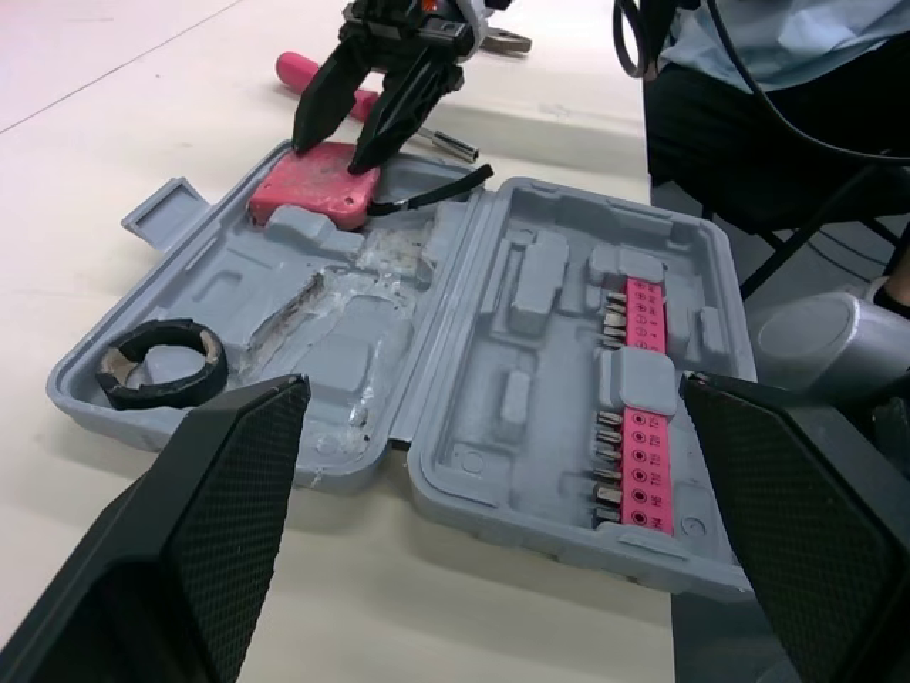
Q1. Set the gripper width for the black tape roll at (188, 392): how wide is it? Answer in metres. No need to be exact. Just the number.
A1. 0.04

